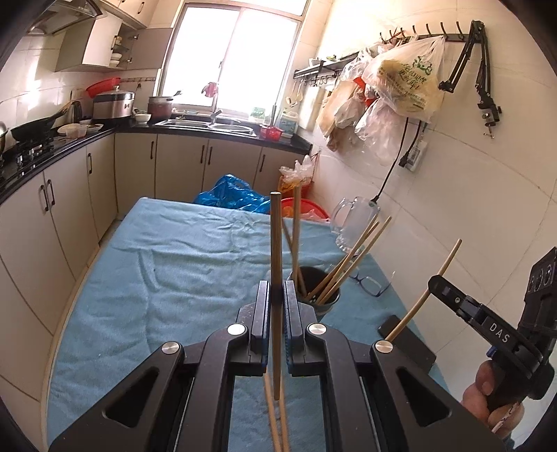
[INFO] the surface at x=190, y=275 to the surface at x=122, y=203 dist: 148.0 cm
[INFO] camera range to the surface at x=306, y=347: 7.1 cm
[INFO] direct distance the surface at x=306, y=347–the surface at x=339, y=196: 105.3 cm
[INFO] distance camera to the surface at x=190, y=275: 37.5 cm
